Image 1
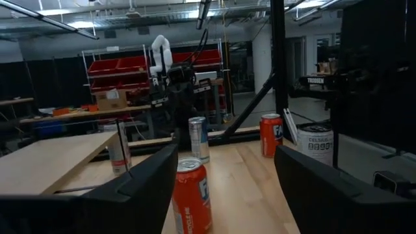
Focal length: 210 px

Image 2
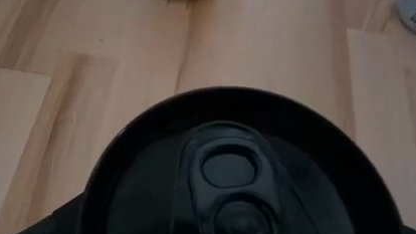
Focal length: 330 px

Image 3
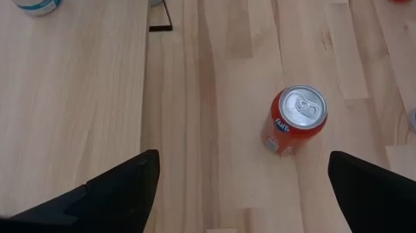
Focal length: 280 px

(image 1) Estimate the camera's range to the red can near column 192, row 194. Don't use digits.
thirty-three centimetres

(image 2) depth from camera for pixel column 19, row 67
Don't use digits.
twenty-four centimetres

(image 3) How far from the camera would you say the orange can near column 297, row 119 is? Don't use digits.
thirty centimetres

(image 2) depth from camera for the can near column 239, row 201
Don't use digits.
seven centimetres

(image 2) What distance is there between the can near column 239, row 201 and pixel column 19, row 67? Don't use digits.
twenty-three centimetres

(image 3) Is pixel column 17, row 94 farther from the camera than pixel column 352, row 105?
nope

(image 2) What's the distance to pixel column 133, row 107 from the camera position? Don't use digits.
twenty-four centimetres

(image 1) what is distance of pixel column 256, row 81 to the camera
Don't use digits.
four hundred sixty-five centimetres

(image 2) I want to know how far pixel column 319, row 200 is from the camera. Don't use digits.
nine centimetres

